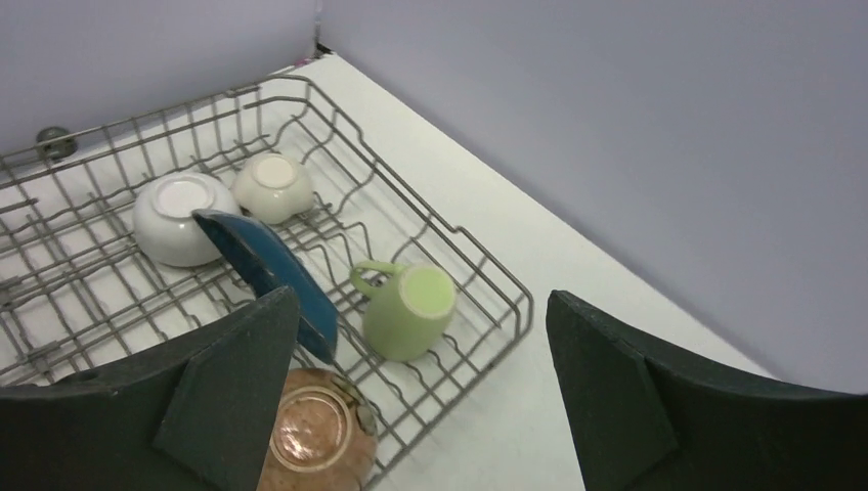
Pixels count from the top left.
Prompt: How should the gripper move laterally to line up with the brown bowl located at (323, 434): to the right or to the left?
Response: left

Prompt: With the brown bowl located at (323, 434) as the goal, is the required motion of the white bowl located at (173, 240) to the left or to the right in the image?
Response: right

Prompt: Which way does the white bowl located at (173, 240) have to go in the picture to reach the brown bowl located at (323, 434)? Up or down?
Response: down

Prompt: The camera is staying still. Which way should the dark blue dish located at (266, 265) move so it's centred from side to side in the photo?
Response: right

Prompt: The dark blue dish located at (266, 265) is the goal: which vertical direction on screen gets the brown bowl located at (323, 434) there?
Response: up

